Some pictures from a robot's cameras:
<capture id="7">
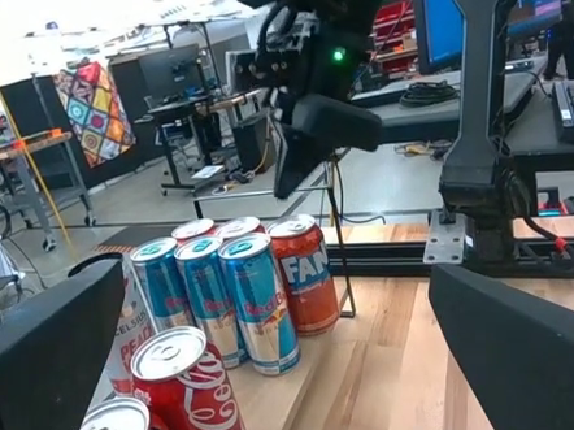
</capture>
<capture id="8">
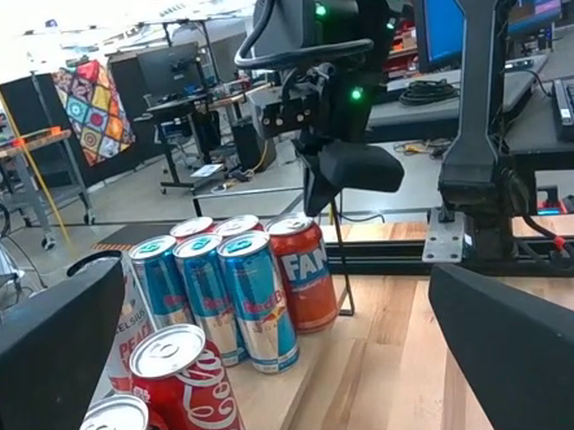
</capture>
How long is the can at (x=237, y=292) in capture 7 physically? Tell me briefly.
Maybe 140 mm.
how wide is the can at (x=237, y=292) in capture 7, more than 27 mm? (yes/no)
Yes
